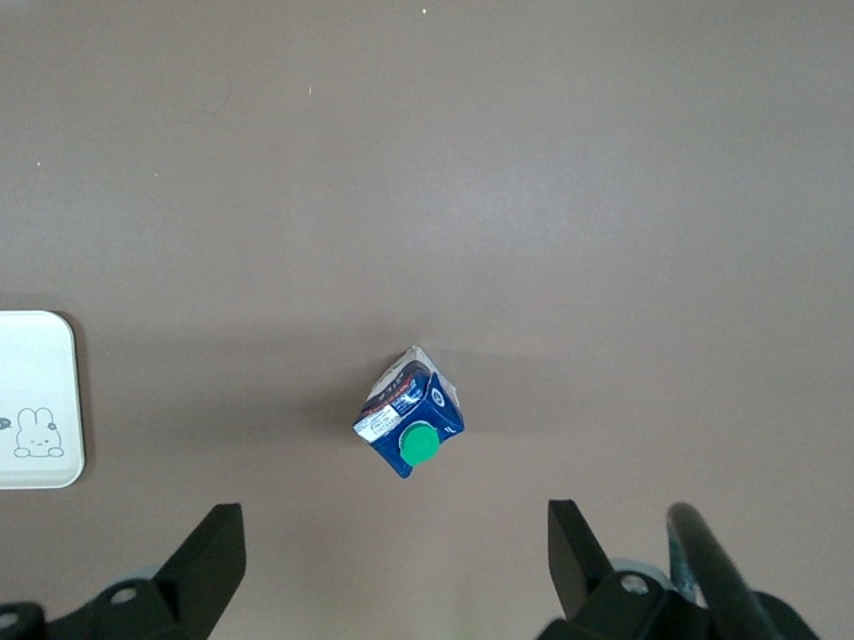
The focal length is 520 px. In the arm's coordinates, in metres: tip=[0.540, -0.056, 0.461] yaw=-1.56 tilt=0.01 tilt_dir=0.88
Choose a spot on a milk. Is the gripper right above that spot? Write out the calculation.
Milk: pixel (410, 416)
Where the gripper would land: (420, 328)
Gap right in the image ≈ -0.007 m
Gap up in the image ≈ -0.051 m
Image right, in the arm's axes = (cos(yaw), sin(yaw)) = (cos(-1.56), sin(-1.56)) = (0.011, -1.000)
Image up, in the arm's axes = (-sin(yaw), cos(yaw)) = (1.000, 0.011)
Move = gap right × image right + gap up × image up = -0.007 × (0.011, -1.000) + (-0.051) × (1.000, 0.011) = (-0.051, 0.006) m
Target = tip + move = (0.540, -0.056) + (-0.051, 0.006) = (0.489, -0.050) m
Distance to move = √((-0.051)² + 0.006²) = 0.051 m
Lined up (within 0.02 m)? 0.051 ≥ 0.02, so no
